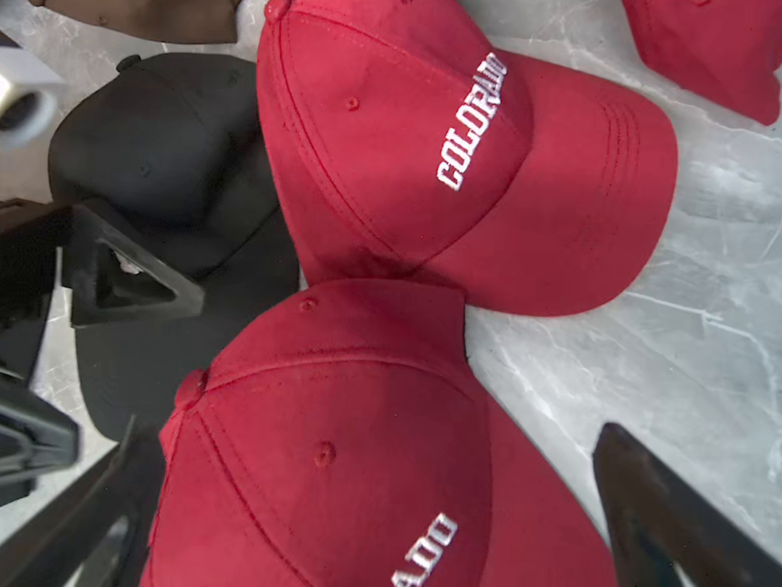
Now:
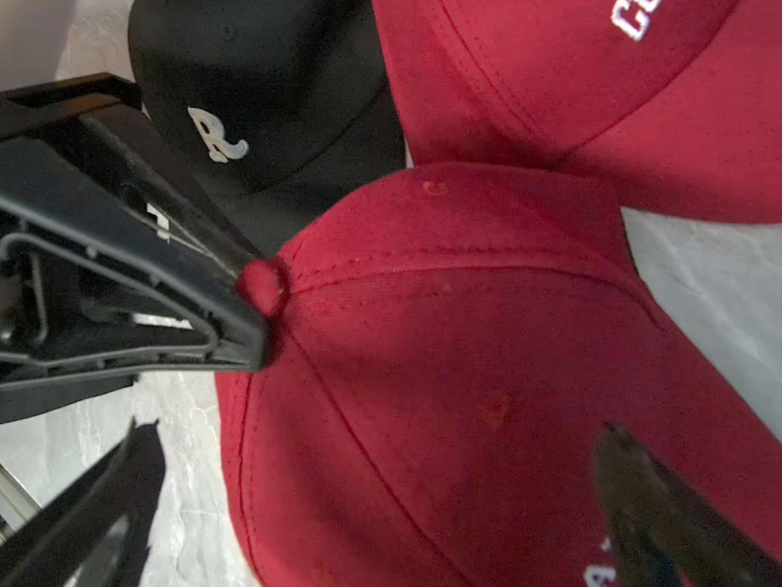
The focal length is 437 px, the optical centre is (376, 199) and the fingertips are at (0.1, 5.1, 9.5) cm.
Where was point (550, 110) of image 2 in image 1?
[402, 236]
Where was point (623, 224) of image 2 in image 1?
[464, 318]
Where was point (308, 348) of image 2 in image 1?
[210, 427]
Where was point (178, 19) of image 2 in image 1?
[99, 155]
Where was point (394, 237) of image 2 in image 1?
[289, 343]
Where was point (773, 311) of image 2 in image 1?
[560, 381]
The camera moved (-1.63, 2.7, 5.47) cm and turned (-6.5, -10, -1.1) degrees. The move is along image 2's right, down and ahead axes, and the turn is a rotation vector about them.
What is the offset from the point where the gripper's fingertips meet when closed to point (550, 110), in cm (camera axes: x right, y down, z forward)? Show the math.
Match in image 1: (402, 236)
Lens distortion: small, but non-square pixels can throw off triangulation
Depth ≈ 18.5 cm
Right of the camera ≈ 7.4 cm
Down from the camera ≈ -3.5 cm
From the fingertips = (right, down, depth) - fingertips = (7.4, -3.5, 18.5) - (0.1, 5.1, 9.5) = (7.3, -8.6, 9.0) cm
Between the fingers? no
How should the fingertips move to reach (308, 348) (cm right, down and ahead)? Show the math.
Match in image 1: (210, 427)
Lens distortion: small, but non-square pixels can throw off triangulation
Depth ≈ 11.3 cm
Right of the camera ≈ -1.8 cm
Down from the camera ≈ 3.6 cm
From the fingertips = (right, down, depth) - fingertips = (-1.8, 3.6, 11.3) - (0.1, 5.1, 9.5) = (-1.9, -1.5, 1.8) cm
Between the fingers? no
